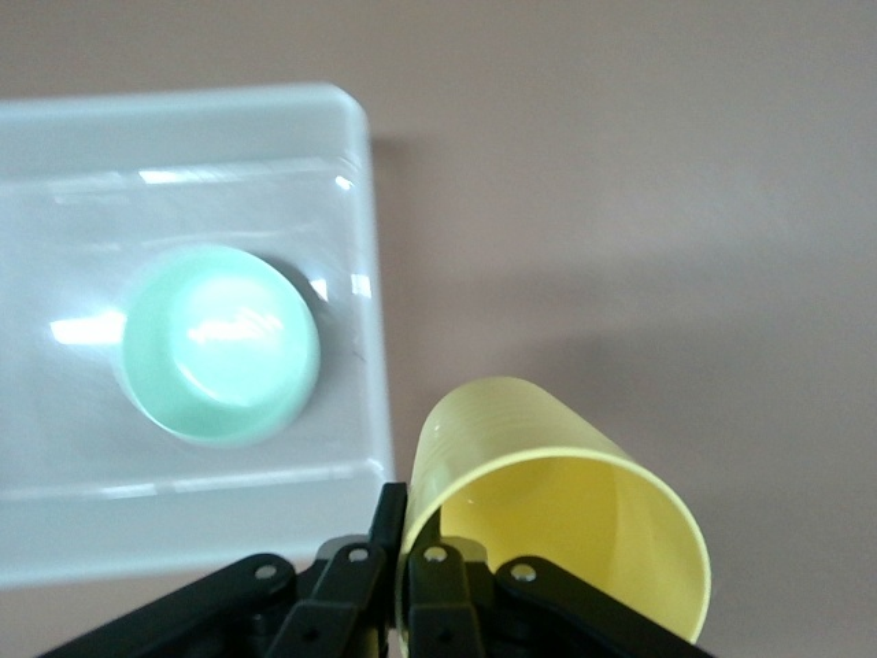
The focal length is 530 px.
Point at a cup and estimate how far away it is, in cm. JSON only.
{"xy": [561, 509], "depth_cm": 19.8}
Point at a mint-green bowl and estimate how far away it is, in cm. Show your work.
Pixel: (221, 344)
Edge pixels: (139, 294), (303, 404)
Size in pixels = sqrt((303 - 139)^2 + (404 - 294)^2) = 197 px
Physical size ≈ 13.0 cm
Distance from the camera = focal length * physical size / size in pixels = 530 * 13.0 / 197 = 35.0 cm
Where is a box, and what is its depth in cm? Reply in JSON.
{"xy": [361, 206], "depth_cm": 35.2}
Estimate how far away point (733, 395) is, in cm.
39.0
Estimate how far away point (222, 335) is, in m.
0.359
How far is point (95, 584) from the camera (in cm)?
36.7
